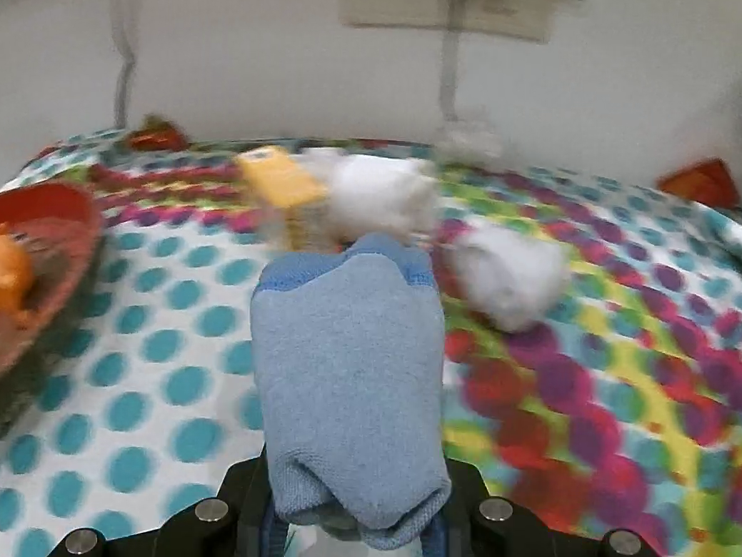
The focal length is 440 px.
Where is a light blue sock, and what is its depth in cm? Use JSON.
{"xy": [347, 333], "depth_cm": 10.4}
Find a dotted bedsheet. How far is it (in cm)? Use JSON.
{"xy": [693, 401], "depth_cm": 17.3}
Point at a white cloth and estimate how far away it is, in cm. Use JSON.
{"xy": [514, 278], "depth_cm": 19.2}
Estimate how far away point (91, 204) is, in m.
0.28
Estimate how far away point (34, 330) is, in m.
0.18
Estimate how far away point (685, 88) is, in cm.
25.9
